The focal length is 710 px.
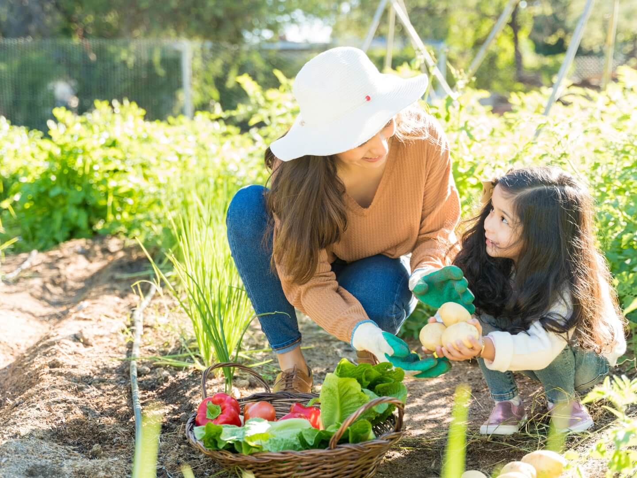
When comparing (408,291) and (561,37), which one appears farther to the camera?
(561,37)

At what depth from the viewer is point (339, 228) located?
6.90 feet

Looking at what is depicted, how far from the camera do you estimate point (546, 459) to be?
161 cm

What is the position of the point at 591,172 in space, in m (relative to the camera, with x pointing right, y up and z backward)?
(1.05, 0.25, -2.73)

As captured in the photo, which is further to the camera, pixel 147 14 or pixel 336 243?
pixel 147 14

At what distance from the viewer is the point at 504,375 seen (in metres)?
2.07

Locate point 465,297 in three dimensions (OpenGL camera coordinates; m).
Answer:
(0.38, -0.15, -1.84)

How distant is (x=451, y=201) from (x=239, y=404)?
92 cm

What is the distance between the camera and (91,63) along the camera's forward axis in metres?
10.6

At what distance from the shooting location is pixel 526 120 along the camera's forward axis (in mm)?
2816

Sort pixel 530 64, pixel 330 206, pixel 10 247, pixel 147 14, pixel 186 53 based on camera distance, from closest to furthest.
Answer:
pixel 330 206
pixel 10 247
pixel 186 53
pixel 147 14
pixel 530 64

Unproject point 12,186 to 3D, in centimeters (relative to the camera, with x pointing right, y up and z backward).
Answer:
(-200, 34, -468)

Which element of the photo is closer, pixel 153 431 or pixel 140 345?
pixel 153 431

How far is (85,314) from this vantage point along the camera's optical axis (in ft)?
10.2

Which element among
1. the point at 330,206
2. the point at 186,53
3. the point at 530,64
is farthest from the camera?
the point at 530,64

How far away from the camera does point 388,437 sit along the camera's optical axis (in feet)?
5.40

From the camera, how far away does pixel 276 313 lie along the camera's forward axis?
2228mm

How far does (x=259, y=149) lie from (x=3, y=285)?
1541 millimetres

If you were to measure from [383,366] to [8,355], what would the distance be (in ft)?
5.78

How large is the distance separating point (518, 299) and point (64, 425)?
1.33m

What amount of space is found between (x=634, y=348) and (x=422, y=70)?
2.10 meters

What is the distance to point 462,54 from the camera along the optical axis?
54.6ft

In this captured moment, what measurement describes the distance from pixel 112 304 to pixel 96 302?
78mm
